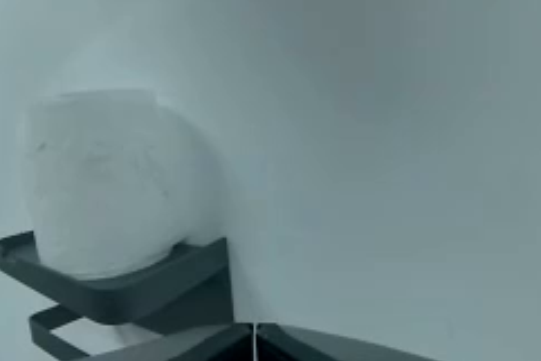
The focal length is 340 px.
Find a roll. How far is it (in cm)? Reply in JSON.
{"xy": [108, 173], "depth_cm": 18.6}
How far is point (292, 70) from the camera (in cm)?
19.2
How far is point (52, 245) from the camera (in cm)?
18.2
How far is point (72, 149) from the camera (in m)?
0.174
